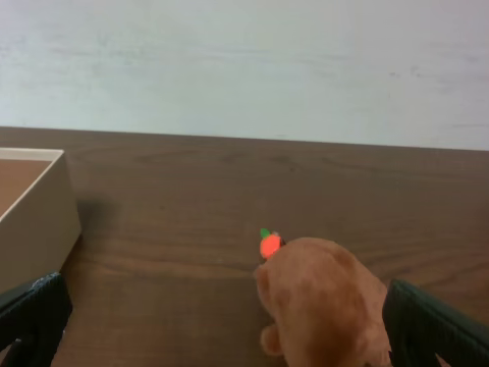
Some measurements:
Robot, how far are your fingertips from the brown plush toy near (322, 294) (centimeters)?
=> 14.0 cm
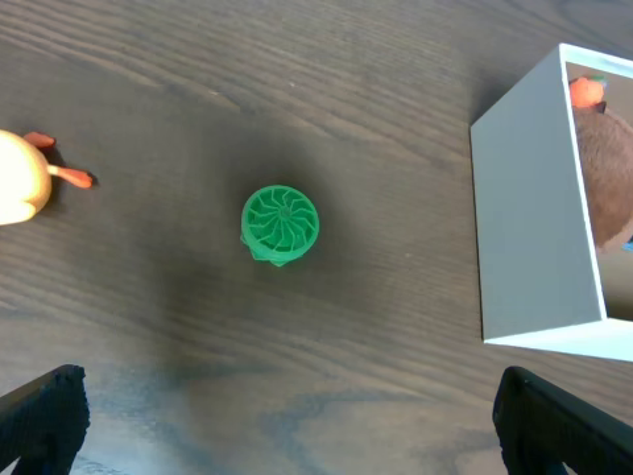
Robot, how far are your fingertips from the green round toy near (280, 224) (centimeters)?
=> 18.9 cm
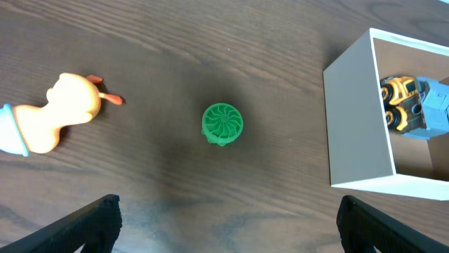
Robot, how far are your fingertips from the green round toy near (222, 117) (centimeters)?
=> 19.3 cm
